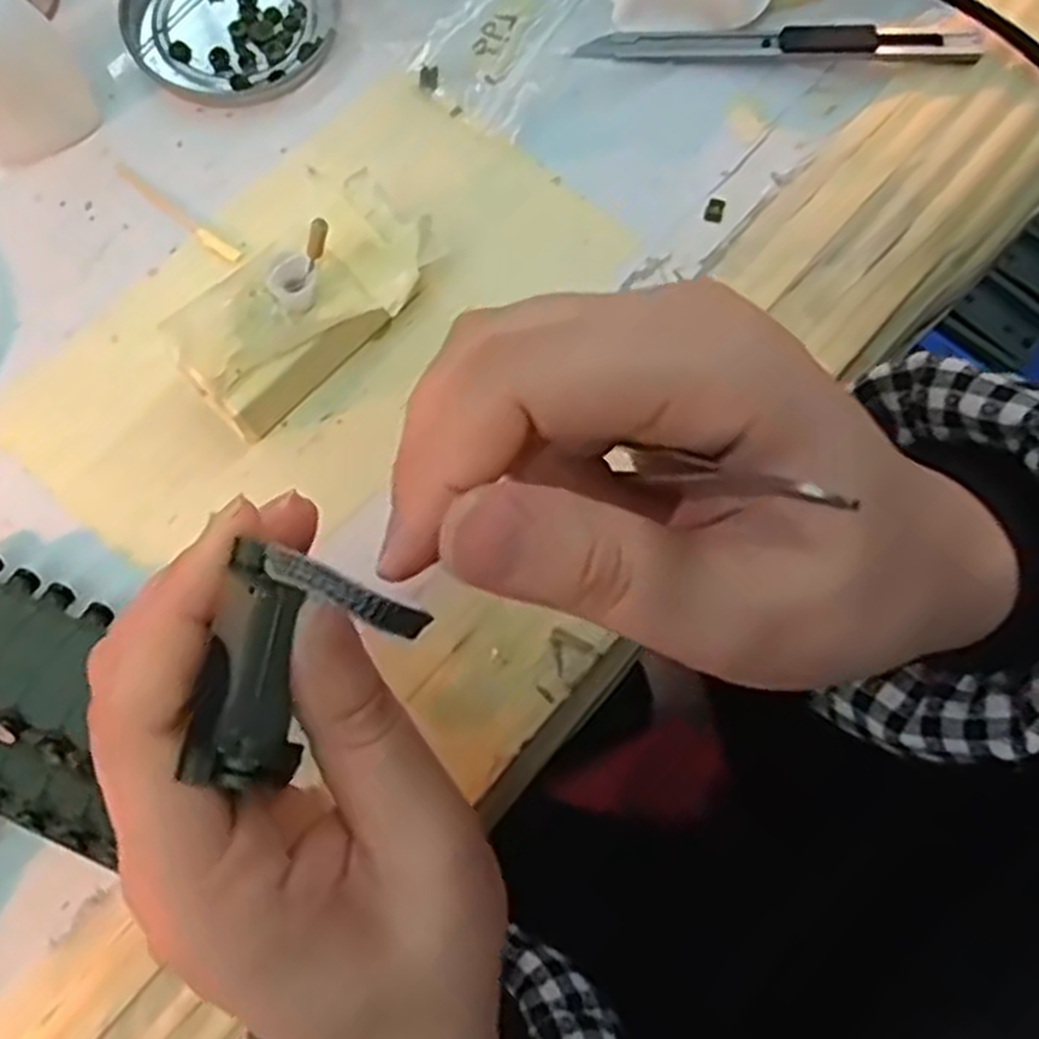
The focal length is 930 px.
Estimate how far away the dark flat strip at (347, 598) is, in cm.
15.5
